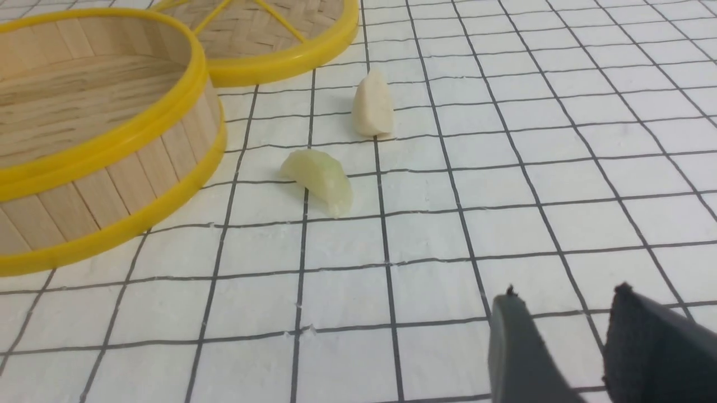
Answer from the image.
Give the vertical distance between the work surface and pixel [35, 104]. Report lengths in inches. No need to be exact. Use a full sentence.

Relative to the work surface, the height of pixel [35, 104] is 1 in.

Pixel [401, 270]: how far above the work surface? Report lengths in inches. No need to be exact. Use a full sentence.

Relative to the work surface, the height of pixel [401, 270] is 0 in.

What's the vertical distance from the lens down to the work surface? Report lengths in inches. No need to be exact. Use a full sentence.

The lens's height over the work surface is 9 in.

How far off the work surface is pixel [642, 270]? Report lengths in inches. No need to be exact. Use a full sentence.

Measured up from the work surface, pixel [642, 270] is at 0 in.

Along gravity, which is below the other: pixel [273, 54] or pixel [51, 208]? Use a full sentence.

Of pixel [273, 54] and pixel [51, 208], pixel [273, 54] is lower.

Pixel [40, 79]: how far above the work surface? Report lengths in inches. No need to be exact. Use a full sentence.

Measured up from the work surface, pixel [40, 79] is at 1 in.

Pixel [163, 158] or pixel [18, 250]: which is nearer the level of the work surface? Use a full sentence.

The one that's lower is pixel [18, 250].

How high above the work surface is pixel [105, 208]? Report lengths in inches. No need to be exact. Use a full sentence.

Relative to the work surface, the height of pixel [105, 208] is 1 in.

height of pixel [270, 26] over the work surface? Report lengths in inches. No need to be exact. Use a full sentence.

Pixel [270, 26] is 1 in above the work surface.

